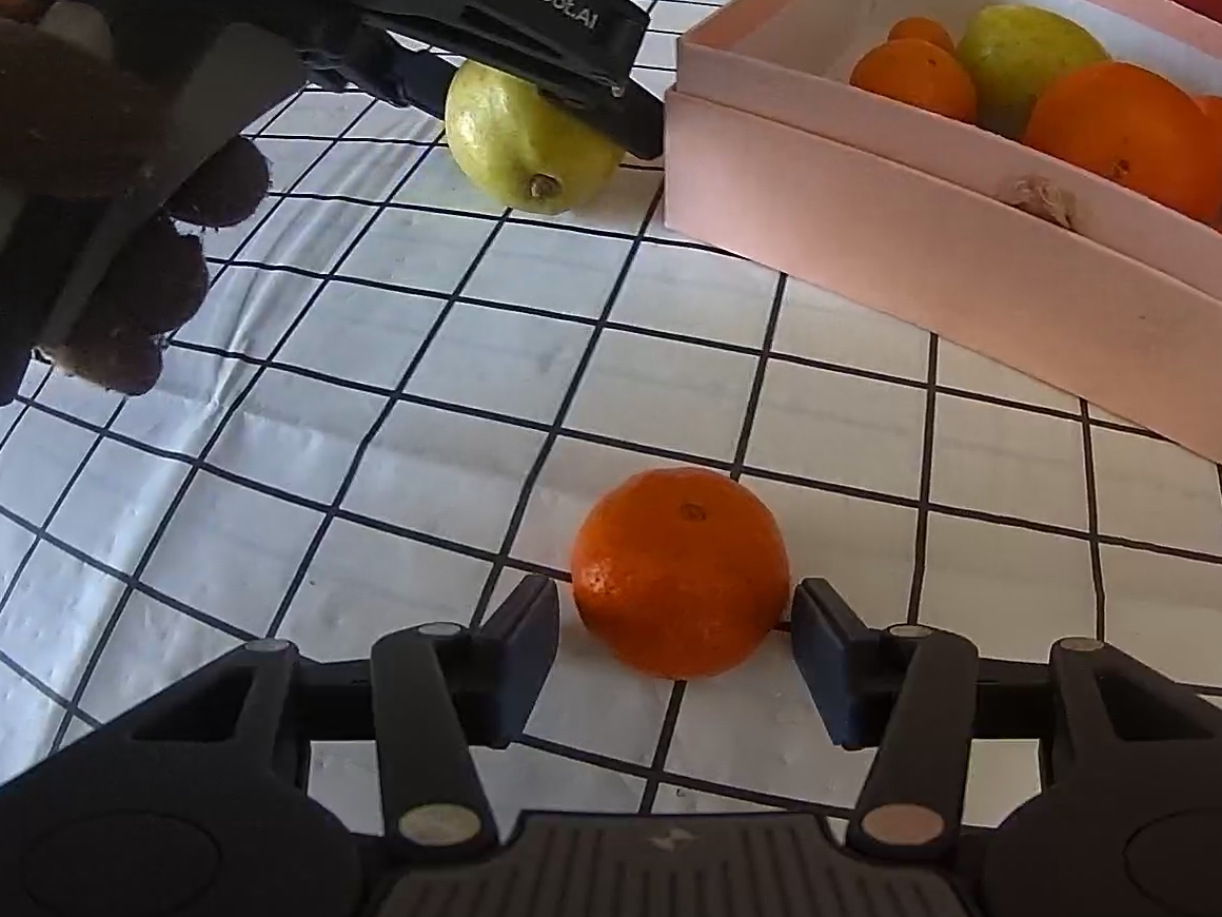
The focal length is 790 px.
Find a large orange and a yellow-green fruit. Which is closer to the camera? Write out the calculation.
Large orange: pixel (683, 576), depth ≈ 12.3 cm
Yellow-green fruit: pixel (518, 148), depth ≈ 22.4 cm
Compare the depths: 12.3 < 22.4
Closer: large orange
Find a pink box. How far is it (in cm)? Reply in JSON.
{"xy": [875, 200], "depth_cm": 20.3}
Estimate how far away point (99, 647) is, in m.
0.159
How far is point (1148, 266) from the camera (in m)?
0.170
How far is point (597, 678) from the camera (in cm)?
16.2
